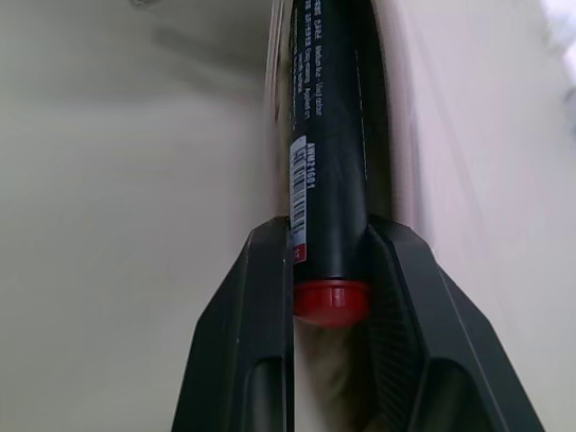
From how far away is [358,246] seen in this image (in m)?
0.09

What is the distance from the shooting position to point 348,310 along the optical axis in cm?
8.2

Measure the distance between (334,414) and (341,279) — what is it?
0.03 m

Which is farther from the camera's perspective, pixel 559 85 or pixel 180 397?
pixel 559 85

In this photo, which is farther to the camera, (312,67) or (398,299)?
(312,67)

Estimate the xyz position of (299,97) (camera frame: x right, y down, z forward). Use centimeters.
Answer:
(0.3, -3.0, 10.5)

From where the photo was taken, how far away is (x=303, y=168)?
0.10 meters

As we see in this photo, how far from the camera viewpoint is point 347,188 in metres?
0.09

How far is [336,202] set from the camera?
92mm

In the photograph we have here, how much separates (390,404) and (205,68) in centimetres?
14.5

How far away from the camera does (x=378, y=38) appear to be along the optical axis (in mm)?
111

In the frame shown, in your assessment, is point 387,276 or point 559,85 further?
point 559,85

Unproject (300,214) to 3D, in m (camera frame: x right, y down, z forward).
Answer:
(0.003, 0.000, 0.093)

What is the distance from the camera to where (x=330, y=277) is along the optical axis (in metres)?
0.08

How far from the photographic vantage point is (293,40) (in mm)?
113

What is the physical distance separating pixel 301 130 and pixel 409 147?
0.088 feet

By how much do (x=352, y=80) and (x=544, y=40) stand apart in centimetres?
58.1

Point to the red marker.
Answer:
[329,137]
